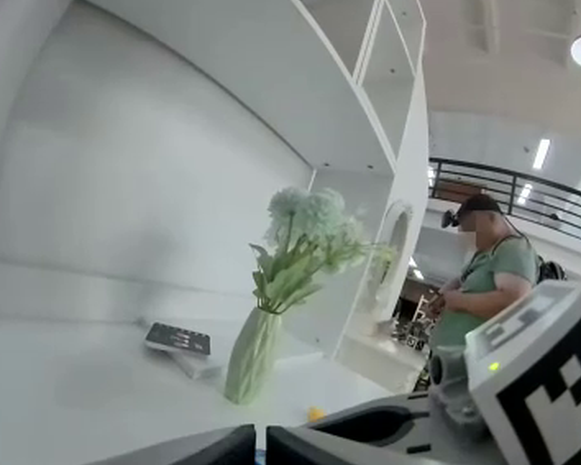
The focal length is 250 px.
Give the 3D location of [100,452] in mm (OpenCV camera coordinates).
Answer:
(-150, 164, 110)

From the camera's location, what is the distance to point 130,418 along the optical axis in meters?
0.163

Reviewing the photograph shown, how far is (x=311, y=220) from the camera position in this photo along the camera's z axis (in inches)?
9.51

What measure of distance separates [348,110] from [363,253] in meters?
0.308

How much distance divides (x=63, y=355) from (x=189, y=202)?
0.353 m

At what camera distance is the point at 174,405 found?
0.210m

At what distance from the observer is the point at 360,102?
44.5 cm

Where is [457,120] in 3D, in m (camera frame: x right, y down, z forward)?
(3.275, -2.365, 4.602)

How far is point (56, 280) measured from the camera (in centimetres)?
28.3

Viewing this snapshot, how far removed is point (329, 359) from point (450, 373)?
53.9 centimetres

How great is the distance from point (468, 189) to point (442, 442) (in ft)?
16.867

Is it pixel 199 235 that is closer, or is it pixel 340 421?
pixel 340 421

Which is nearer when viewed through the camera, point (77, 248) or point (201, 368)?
point (201, 368)

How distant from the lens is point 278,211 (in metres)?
0.329

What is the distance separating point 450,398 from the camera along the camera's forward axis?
9.4 cm

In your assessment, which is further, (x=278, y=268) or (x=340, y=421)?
(x=278, y=268)

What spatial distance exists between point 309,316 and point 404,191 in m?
1.298

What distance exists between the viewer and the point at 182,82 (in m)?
0.439

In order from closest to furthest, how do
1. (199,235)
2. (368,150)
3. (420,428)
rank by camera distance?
(420,428) < (199,235) < (368,150)

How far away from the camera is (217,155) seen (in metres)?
0.524

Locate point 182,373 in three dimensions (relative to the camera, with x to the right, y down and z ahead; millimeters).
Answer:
(-148, 188, 280)

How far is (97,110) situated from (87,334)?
35.3 cm

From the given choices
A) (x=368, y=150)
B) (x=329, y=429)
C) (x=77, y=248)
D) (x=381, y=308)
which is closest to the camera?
(x=329, y=429)
